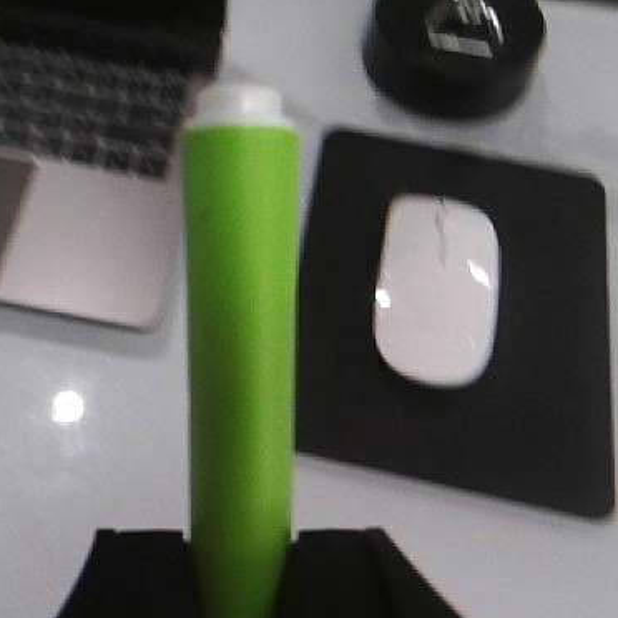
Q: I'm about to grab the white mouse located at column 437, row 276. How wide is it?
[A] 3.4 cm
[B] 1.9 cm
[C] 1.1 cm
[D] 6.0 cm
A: [D] 6.0 cm
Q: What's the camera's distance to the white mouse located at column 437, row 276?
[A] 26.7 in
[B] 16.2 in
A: [B] 16.2 in
